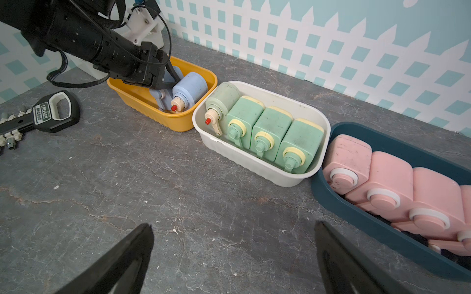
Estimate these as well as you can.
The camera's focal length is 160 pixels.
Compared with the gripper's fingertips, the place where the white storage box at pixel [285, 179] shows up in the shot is higher.
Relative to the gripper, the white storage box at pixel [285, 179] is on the right.
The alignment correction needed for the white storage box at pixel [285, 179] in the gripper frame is 8.6 cm to the right and 8.3 cm down.
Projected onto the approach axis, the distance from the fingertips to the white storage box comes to 15.5 cm.
